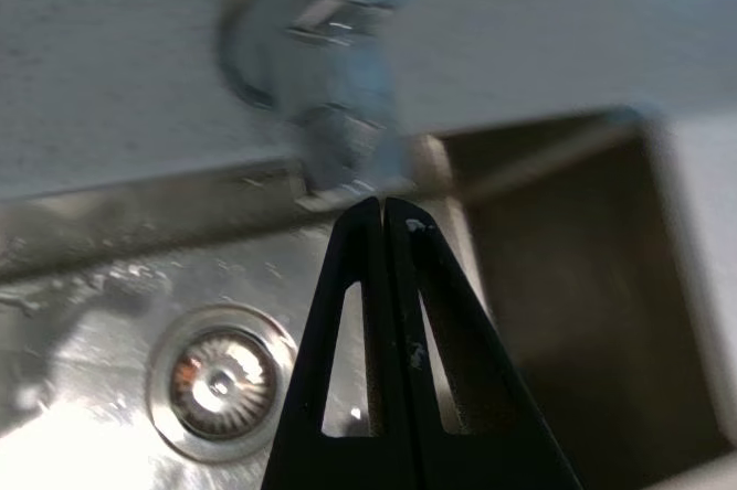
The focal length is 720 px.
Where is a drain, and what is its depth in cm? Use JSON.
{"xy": [223, 354], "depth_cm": 53.6}
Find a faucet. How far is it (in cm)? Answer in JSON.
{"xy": [297, 51], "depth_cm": 26.8}
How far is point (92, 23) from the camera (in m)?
0.316
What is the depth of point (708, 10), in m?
0.463
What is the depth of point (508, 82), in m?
0.400
